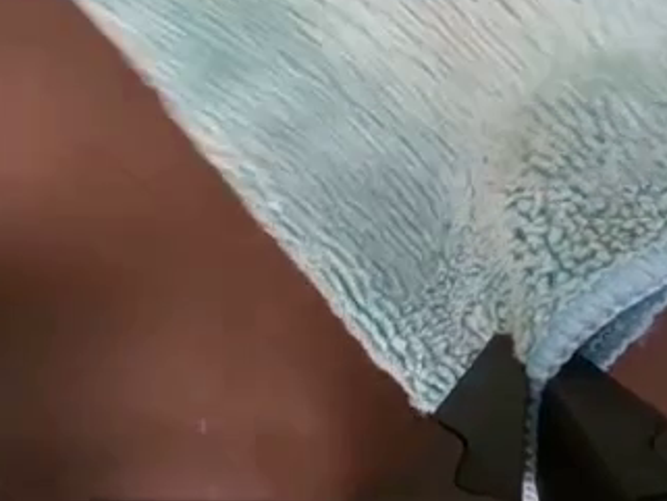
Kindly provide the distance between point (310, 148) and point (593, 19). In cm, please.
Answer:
6.3 cm
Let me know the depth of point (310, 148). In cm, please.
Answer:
14.6 cm
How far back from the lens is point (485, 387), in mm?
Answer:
81 mm
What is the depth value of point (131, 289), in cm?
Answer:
21.7 cm
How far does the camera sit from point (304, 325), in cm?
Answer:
19.6 cm
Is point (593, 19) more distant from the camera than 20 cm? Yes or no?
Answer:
No
